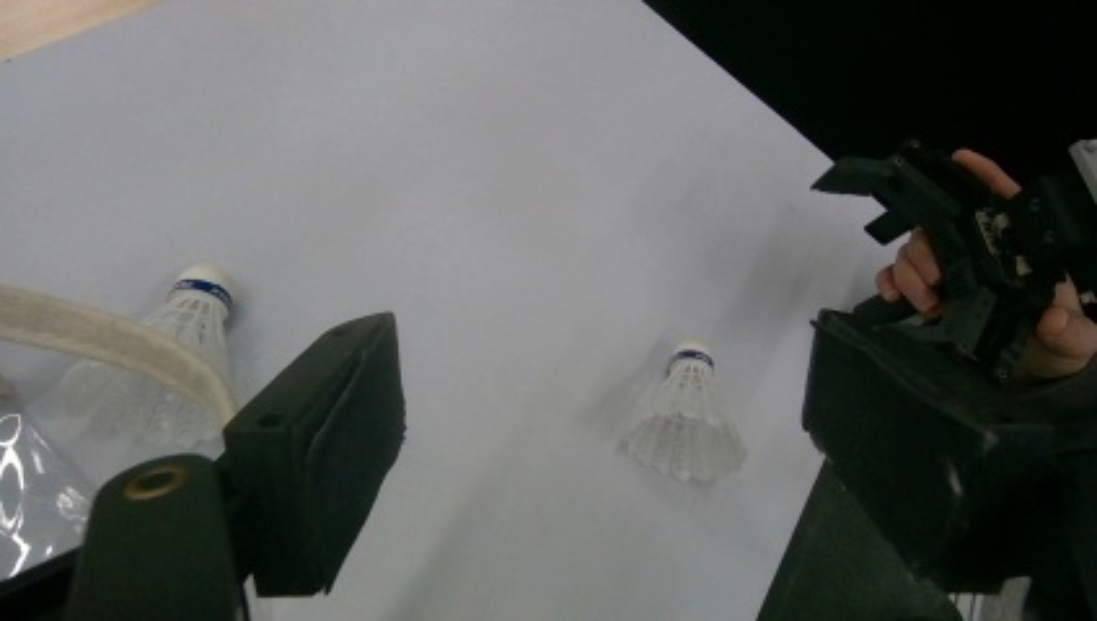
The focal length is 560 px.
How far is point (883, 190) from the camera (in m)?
0.326
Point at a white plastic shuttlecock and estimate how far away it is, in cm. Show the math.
Position in the image: (684, 441)
Endpoints: (655, 394), (742, 445)
Apparent span = sqrt((742 - 655)^2 + (445 - 394)^2) = 101 px
Actual span ≈ 5.6 cm
Depth = focal length * actual span / apparent span = 560 * 5.6 / 101 = 31.0 cm
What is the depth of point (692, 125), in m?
0.445
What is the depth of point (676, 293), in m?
0.379
